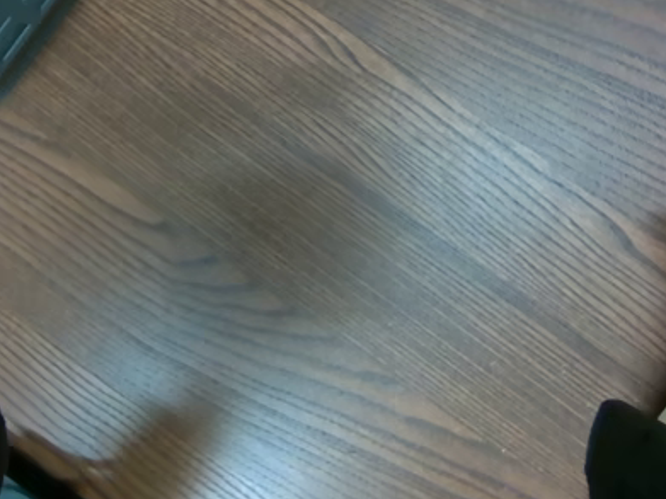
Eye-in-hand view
I need the actual distance from pixel 544,63 to pixel 155,409, not the on-screen one. Round it. -> 0.33 metres
how far away is pixel 544,183 from the camera in this shot
Round it. -> 0.35 metres
Between pixel 569,62 and pixel 544,183, what's the distance? Round it. -> 0.07 metres
How far does pixel 544,63 lie from the point of view of this shot? Round it. -> 0.34 metres
Please determine how far apart pixel 365,334 and pixel 235,397 are. Round it. -> 0.10 metres
What is the distance between the camera and pixel 290,210? Round it. -> 0.35 metres
